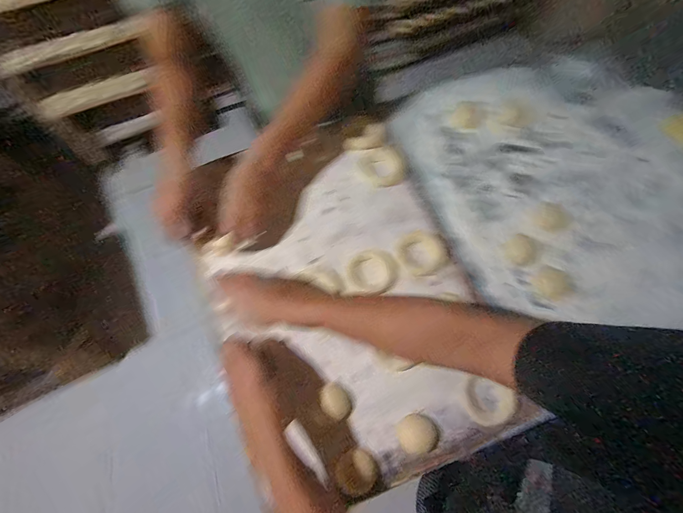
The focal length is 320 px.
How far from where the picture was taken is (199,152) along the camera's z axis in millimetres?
699

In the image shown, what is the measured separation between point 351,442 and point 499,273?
14.30 inches

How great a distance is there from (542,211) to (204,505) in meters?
1.537

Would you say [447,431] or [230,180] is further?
[230,180]

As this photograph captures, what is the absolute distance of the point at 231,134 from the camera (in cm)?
70.2

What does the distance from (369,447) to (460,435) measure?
0.448 feet

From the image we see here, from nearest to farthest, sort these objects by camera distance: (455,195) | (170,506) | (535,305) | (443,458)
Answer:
(443,458) < (535,305) < (455,195) < (170,506)

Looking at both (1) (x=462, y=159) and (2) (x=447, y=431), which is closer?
(2) (x=447, y=431)

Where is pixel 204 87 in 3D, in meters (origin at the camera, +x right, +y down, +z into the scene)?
(-0.272, -0.335, 0.642)

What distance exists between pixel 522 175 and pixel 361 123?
0.328m

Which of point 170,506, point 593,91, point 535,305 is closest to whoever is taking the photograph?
point 535,305

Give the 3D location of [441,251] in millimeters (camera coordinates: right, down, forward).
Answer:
(173, -9, 562)

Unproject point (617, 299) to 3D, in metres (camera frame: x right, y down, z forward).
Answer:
(0.472, 0.073, 0.553)

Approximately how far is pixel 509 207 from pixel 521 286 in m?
0.152

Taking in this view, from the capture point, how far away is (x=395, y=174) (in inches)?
23.59

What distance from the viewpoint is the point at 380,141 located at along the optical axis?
0.635 metres

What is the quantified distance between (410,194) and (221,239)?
1.134ft

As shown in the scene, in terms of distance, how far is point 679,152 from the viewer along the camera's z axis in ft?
2.085

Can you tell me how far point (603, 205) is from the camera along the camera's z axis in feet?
1.996

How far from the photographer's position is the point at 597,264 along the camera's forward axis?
57.2 cm

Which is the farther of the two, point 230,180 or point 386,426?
point 230,180

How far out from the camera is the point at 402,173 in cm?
60.4

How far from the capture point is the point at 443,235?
58.0 centimetres
